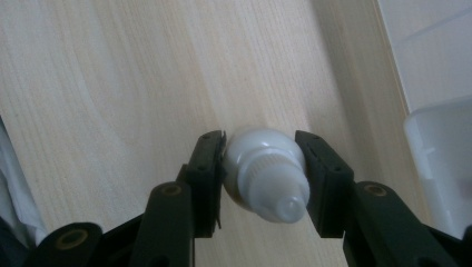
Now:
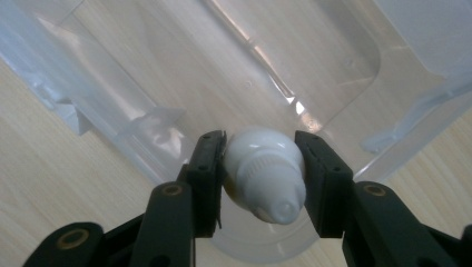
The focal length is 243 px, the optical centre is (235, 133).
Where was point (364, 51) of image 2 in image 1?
out of view
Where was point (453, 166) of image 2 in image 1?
out of view
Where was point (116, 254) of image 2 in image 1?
on the gripper
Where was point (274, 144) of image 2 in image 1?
moved
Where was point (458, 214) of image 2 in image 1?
out of view
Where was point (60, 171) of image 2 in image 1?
[264, 247]
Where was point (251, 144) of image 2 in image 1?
moved
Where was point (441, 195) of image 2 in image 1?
out of view
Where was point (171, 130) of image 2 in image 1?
hidden
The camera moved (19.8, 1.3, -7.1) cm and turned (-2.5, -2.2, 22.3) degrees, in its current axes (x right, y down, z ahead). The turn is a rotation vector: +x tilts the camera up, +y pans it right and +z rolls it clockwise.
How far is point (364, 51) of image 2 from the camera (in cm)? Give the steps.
Same point in image 1: out of view, so can't triangulate
Depth by eye ~ 21.2 cm
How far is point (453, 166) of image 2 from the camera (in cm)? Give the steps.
Same point in image 1: out of view, so can't triangulate
Depth by eye ~ 22.6 cm
